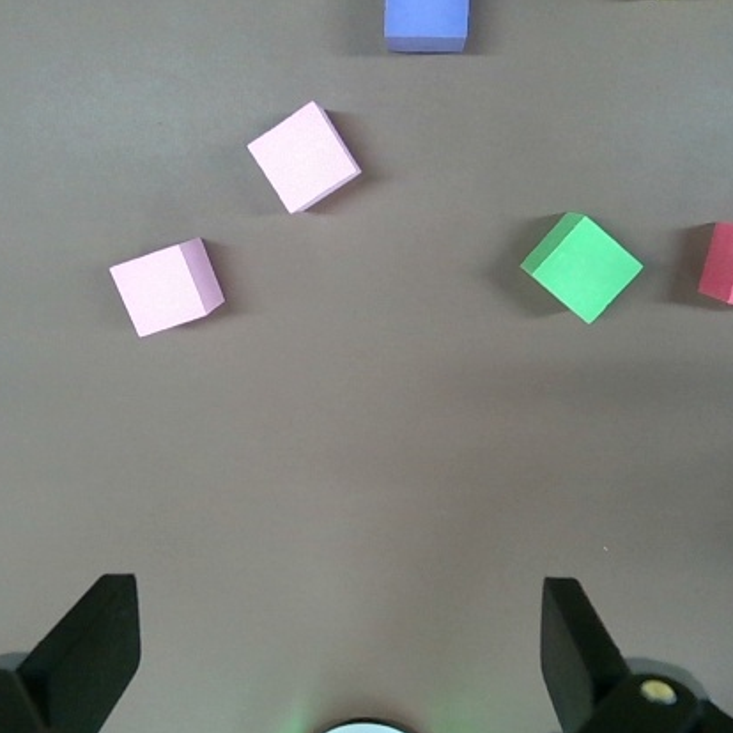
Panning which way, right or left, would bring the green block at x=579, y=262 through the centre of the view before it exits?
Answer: right
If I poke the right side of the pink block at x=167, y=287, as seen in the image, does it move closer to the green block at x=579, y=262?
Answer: no
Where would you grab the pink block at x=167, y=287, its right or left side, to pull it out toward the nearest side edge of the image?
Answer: left
